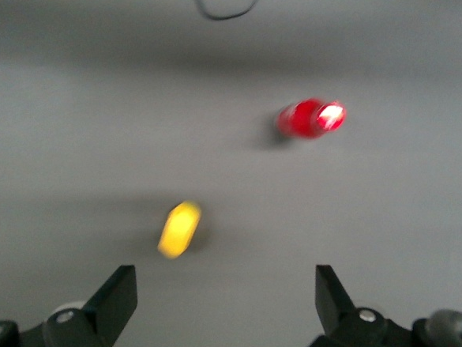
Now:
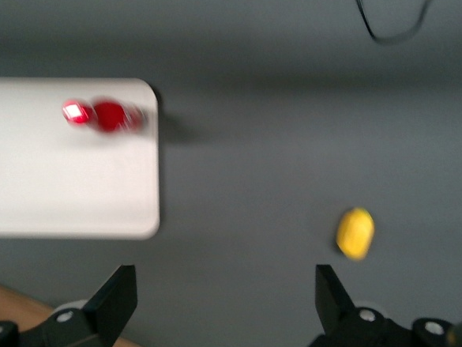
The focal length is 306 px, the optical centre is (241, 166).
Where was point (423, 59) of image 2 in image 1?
[260, 42]
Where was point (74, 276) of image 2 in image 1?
out of view
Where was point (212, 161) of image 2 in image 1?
[21, 145]
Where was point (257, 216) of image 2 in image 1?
[74, 208]
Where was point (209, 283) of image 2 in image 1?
[20, 281]
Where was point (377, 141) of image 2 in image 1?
[208, 130]
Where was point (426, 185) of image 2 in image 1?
[264, 180]
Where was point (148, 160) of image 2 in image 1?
out of view
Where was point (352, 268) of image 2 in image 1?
[183, 267]
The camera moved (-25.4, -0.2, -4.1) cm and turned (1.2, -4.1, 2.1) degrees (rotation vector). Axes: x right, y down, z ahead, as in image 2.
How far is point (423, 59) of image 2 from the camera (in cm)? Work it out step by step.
In image 1: (260, 42)
Lens distortion: small
With the camera's turn undone = (260, 42) rotated by (-1.2, 4.1, -2.1) degrees = (277, 48)
Parallax in x = 277 - 423 = -146 px
Pixels from centre = 277 - 241 = 36 px
Depth = (focal length * move right - pixels from centre * move ahead) / parallax = (306 * (-25.4) - 36 * (-4.1)) / (-146) = (-7772.4 - (-147.6)) / (-146) = -7624.8 / (-146) = 52.2 cm
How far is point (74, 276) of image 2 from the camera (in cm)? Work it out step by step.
In image 1: out of view, so can't triangulate
Estimated depth ≈ 54.0 cm
